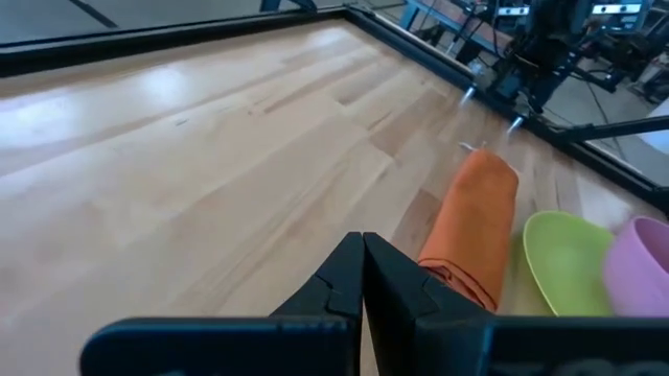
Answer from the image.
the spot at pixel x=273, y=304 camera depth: 22.1 cm
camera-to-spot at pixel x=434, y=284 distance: 7.0 cm
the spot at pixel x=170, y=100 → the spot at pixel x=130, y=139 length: 6.9 cm
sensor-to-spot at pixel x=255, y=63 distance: 43.7 cm
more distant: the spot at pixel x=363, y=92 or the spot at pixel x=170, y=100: The spot at pixel x=363, y=92
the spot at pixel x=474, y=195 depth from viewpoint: 37.0 cm
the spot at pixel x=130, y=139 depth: 27.2 cm
